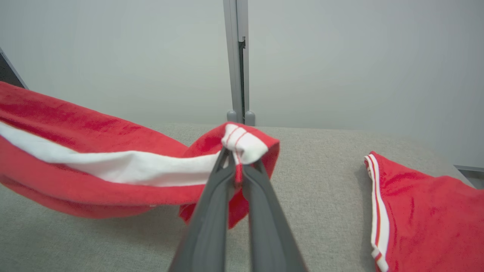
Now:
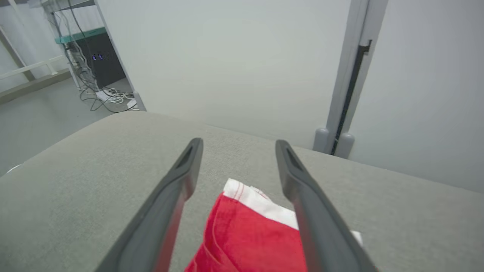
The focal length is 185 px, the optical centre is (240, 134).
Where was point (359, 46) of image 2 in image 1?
[238, 42]
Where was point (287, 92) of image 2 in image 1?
[196, 85]
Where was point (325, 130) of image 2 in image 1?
[233, 112]
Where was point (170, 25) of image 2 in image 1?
[69, 33]
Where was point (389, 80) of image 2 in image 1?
[264, 65]
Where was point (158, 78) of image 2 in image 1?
[65, 89]
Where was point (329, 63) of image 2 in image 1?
[221, 57]
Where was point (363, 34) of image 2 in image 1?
[238, 32]
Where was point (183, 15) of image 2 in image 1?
[81, 22]
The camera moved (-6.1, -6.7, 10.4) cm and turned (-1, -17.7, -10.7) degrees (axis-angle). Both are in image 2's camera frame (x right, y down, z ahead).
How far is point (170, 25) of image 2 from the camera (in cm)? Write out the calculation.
Match in image 1: (69, 33)
Lens distortion: too large to triangulate
Estimated depth: about 64.3 cm
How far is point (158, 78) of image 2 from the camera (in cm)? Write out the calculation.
Match in image 1: (65, 89)
Lens distortion: too large to triangulate
Estimated depth: about 84.7 cm
